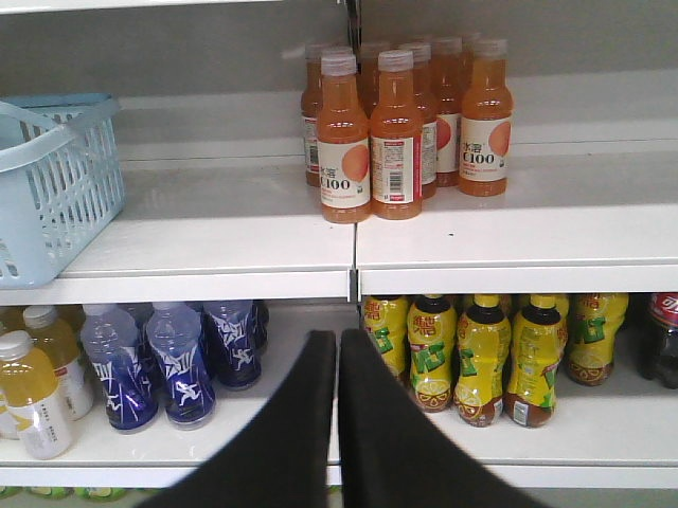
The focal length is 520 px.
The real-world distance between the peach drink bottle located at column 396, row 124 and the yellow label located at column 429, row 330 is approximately 27.5 centimeters.
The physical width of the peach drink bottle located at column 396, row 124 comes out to 5.8 centimeters.
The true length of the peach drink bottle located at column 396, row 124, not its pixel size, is 19.8 centimeters.
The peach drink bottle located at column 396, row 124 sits 60.3 centimeters from the camera.
